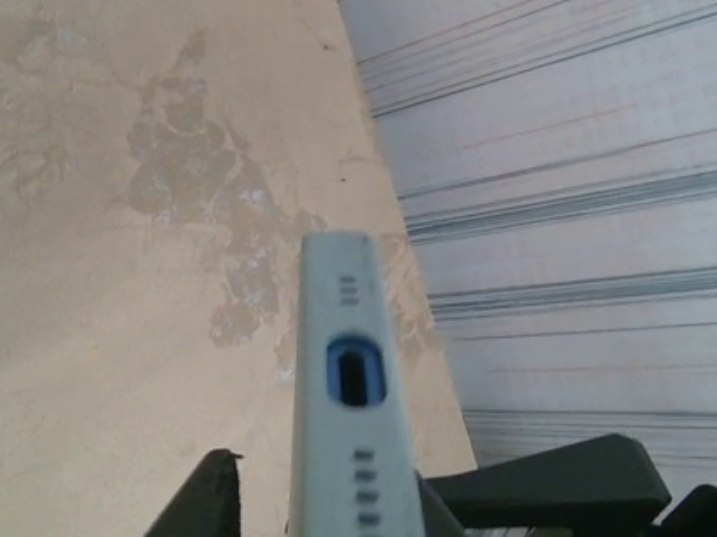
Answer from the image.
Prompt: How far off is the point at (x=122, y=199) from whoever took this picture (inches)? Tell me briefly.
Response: About 12.3 inches.

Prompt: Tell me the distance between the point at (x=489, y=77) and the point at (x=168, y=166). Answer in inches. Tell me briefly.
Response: It's about 11.3 inches.

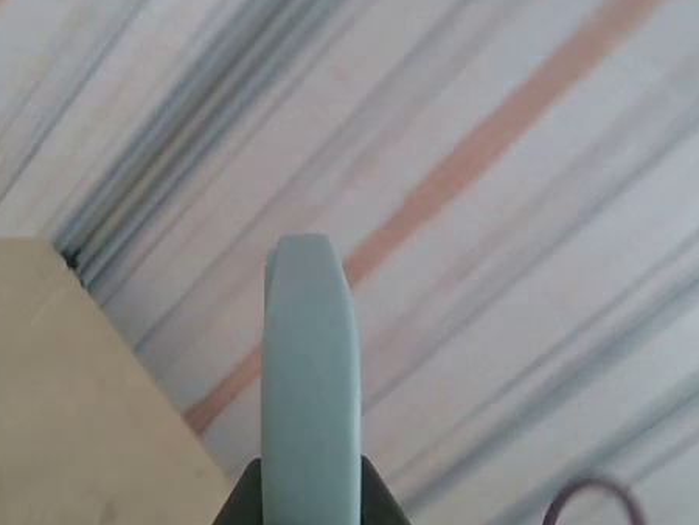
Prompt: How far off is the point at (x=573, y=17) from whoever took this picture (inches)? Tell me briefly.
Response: About 23.2 inches.

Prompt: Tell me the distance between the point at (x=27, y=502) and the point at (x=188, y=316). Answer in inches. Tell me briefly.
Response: It's about 12.2 inches.

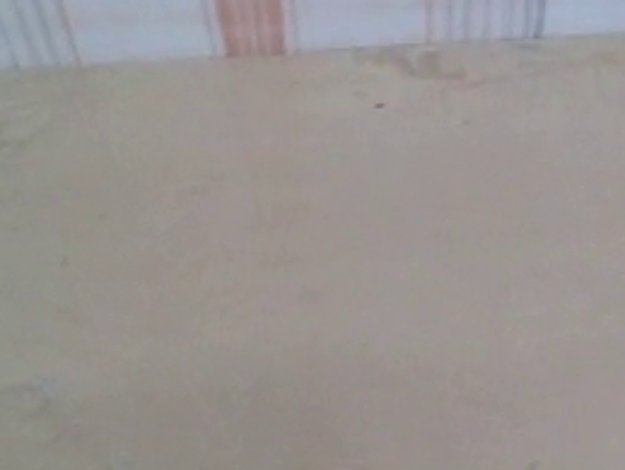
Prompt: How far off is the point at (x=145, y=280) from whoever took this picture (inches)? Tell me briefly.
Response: About 15.0 inches.

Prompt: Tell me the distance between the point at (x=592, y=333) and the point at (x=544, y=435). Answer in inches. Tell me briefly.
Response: It's about 2.0 inches.

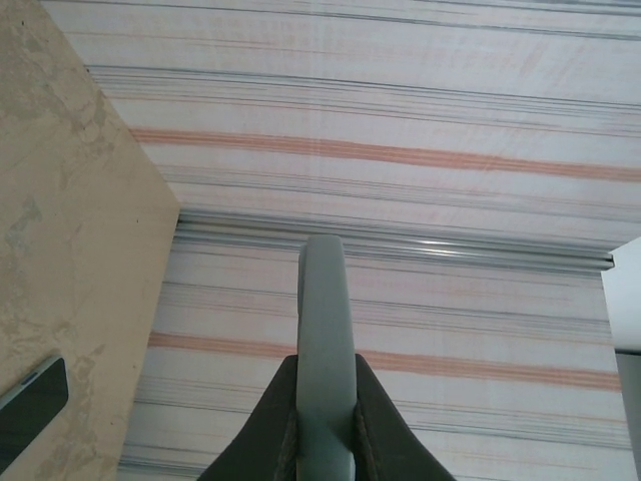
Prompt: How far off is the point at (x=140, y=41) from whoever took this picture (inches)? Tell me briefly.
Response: About 17.2 inches.

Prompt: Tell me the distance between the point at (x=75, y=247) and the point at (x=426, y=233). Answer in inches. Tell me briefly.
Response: It's about 25.5 inches.

